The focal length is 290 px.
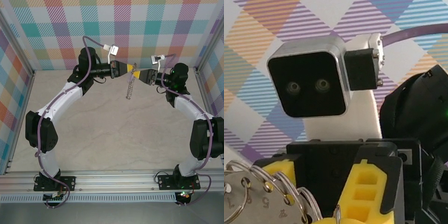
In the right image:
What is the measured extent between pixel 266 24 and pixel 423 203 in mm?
516

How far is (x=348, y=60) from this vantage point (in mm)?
162

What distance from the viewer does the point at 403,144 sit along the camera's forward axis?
18.0 centimetres

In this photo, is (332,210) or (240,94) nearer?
(332,210)

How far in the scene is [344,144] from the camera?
6.92 inches

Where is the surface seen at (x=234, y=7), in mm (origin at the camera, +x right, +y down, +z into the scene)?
(-214, -221, 625)

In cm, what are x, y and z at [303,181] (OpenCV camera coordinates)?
(-2.0, 4.2, 17.7)

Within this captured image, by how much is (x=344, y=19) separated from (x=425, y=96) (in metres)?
0.41

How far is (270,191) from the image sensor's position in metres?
0.13

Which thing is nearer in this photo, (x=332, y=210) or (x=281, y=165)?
(x=281, y=165)

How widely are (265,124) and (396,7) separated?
39.4 centimetres

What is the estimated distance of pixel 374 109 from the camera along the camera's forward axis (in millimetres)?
183

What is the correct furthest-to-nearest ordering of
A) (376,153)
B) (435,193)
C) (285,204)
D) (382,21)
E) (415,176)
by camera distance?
(382,21) > (435,193) > (415,176) > (376,153) > (285,204)

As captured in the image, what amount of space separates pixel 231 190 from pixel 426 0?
55.3 centimetres

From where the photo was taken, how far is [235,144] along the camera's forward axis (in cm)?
73.9

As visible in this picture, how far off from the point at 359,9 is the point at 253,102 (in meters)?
0.32

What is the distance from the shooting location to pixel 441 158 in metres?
0.25

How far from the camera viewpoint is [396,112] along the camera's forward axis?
0.24 meters

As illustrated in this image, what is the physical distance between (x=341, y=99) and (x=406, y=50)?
0.47 meters

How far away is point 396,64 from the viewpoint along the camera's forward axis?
61.5cm

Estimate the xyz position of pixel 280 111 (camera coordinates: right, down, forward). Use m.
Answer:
(-0.131, -0.001, 0.691)

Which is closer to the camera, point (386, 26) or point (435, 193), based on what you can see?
point (435, 193)

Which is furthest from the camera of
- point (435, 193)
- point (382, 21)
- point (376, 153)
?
point (382, 21)
